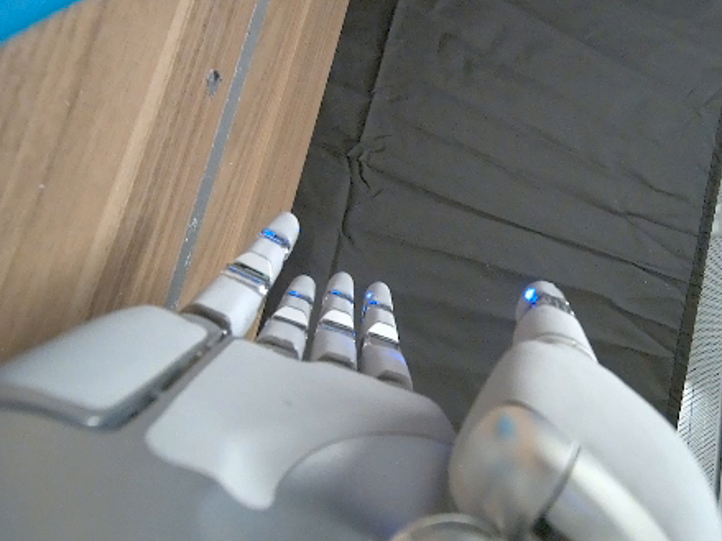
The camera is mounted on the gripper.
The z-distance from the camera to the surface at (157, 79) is 19cm.
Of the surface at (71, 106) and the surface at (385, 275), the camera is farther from the surface at (385, 275).
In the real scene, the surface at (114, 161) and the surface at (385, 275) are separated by 48cm, point to point.
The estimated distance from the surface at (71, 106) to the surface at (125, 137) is 3cm.
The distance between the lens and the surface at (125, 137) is 18cm.
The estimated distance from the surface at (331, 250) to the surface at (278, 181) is 20cm.
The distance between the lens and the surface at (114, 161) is 18cm.
